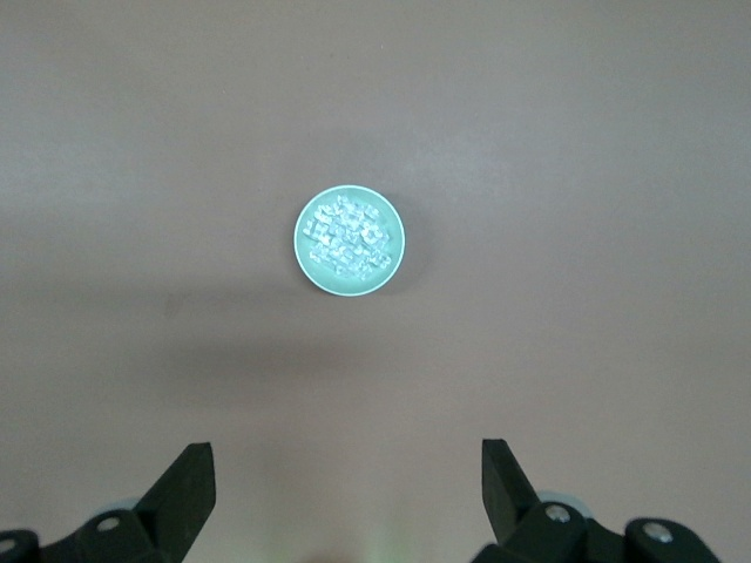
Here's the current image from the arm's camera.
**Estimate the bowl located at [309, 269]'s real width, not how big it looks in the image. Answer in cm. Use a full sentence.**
In reality, the bowl located at [309, 269] is 13.6 centimeters wide.

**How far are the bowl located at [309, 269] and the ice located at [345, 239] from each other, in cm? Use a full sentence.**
The distance from the bowl located at [309, 269] to the ice located at [345, 239] is 5.9 centimeters.

